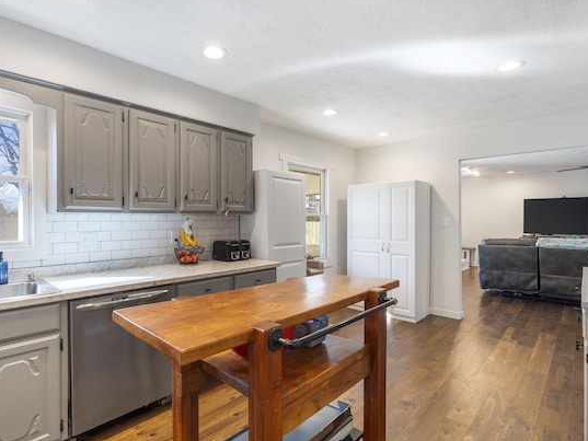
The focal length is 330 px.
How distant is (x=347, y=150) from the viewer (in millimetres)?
5422

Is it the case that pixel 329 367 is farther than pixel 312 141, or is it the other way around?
pixel 312 141

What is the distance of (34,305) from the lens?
171 cm

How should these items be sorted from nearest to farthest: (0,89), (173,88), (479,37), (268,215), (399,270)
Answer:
(0,89), (479,37), (173,88), (268,215), (399,270)

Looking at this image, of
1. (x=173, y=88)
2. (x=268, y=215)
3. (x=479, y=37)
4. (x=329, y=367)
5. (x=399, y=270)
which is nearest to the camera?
(x=329, y=367)

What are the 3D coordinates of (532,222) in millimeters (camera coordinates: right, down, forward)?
(5798, 53, 8312)

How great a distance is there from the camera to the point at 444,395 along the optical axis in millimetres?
2547

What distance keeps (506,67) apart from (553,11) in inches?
29.4

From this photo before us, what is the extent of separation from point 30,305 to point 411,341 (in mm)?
3409

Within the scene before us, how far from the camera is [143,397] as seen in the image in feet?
7.13

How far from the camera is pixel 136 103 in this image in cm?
248

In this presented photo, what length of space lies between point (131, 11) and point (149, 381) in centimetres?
235

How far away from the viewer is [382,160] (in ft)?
17.3

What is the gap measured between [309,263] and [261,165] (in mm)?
1577

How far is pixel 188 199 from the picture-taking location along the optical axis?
2.83 meters

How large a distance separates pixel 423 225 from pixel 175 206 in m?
3.24

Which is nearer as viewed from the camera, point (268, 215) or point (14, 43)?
point (14, 43)

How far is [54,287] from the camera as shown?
1.95m

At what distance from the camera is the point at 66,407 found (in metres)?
1.85

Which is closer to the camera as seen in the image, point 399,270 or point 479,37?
point 479,37

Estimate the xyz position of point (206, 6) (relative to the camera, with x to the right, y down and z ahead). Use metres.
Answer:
(-0.50, -1.22, 1.85)

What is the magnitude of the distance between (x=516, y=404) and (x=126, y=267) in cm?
316

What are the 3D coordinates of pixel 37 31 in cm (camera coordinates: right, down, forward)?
(-163, -121, 201)
